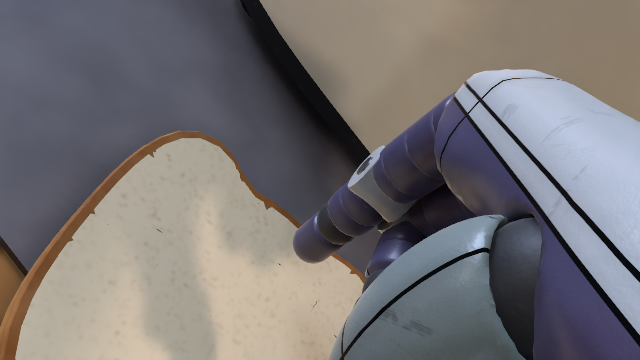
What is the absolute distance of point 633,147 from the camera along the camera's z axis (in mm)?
81

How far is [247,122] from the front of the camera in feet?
0.820

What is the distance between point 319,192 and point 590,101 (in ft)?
0.544

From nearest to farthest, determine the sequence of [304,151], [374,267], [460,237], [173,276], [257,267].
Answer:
1. [460,237]
2. [374,267]
3. [173,276]
4. [257,267]
5. [304,151]

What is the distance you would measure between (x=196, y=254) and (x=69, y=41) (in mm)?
91

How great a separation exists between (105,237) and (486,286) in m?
0.131

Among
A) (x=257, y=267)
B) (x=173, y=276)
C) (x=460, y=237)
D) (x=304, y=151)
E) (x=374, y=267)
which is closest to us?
(x=460, y=237)

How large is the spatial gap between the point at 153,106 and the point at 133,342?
0.304 ft

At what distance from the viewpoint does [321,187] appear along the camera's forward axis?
0.262 metres

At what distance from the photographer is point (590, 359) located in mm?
62

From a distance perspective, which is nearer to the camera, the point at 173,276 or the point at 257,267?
the point at 173,276

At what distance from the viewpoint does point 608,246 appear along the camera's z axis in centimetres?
6.7

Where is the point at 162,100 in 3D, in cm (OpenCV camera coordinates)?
(-6.1, -3.1, 22.7)

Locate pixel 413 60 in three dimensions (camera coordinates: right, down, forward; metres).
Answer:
(0.037, -0.047, 0.233)

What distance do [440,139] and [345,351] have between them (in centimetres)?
4.8

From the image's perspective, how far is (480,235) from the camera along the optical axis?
0.276 ft

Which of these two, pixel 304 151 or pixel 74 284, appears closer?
pixel 74 284

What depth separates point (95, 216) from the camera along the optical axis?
0.178 metres

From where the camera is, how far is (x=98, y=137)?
204 mm

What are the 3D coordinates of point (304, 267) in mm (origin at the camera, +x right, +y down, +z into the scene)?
(-6, 33, 221)

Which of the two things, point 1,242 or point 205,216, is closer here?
point 1,242

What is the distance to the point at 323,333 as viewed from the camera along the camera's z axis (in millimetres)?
214

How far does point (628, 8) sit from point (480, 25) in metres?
0.048
